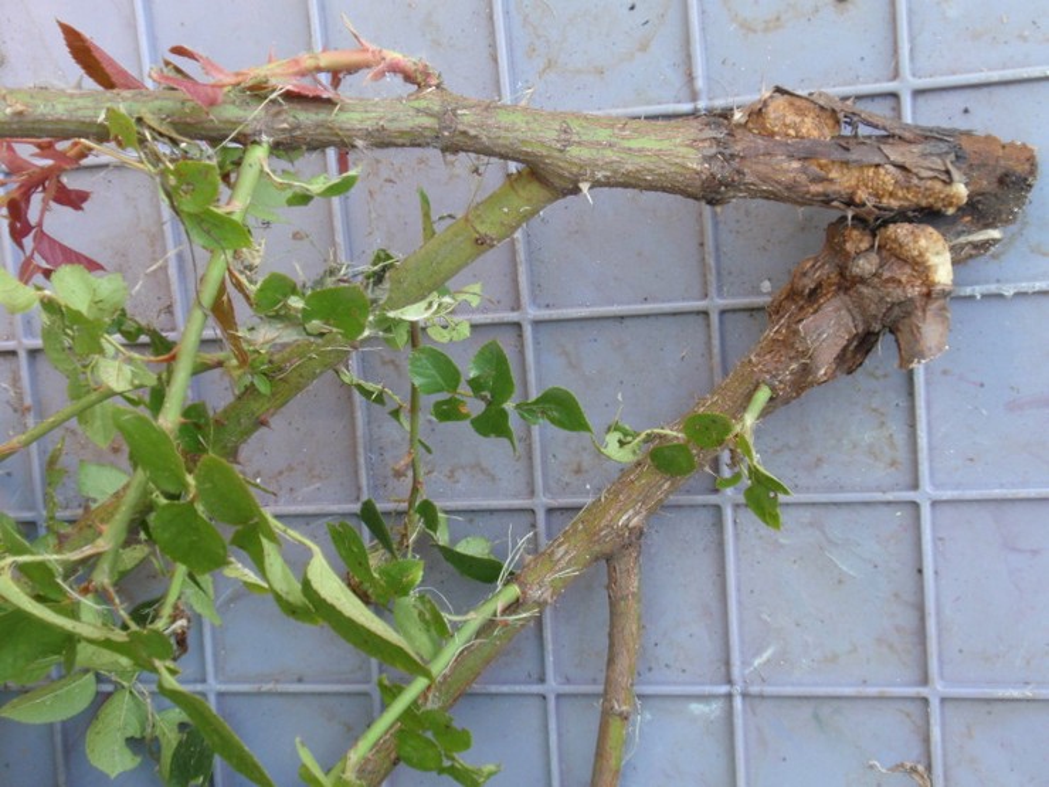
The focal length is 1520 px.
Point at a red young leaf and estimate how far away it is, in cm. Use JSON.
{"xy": [98, 61], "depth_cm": 40.1}
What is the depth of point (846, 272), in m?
0.435
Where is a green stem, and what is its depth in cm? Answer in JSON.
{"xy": [182, 367], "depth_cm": 38.2}
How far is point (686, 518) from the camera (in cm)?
48.7
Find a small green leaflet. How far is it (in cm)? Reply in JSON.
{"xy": [356, 618], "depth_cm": 32.2}
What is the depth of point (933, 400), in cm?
46.9
